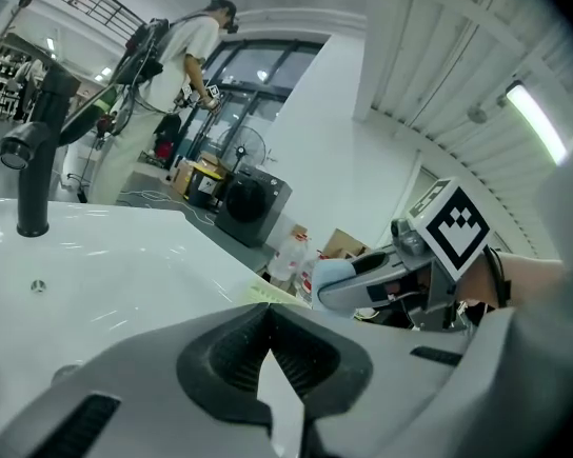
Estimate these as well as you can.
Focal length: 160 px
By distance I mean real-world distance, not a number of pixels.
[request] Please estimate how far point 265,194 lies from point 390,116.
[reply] 7.6 feet.
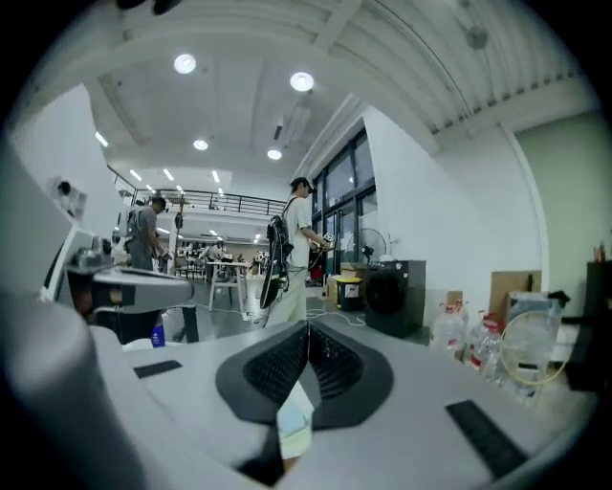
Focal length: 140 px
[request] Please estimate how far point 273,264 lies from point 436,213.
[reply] 7.2 feet.
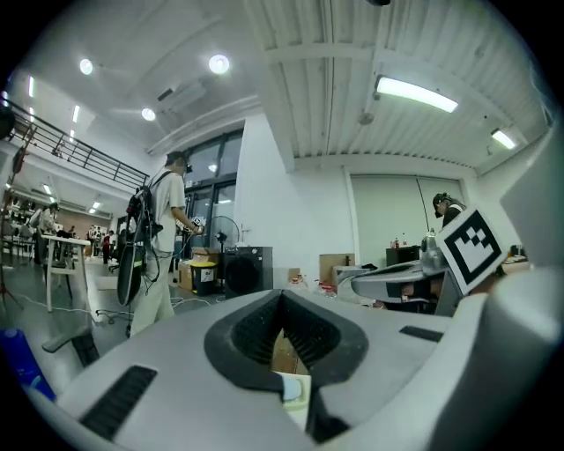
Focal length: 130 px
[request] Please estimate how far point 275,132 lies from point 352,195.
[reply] 5.7 feet.
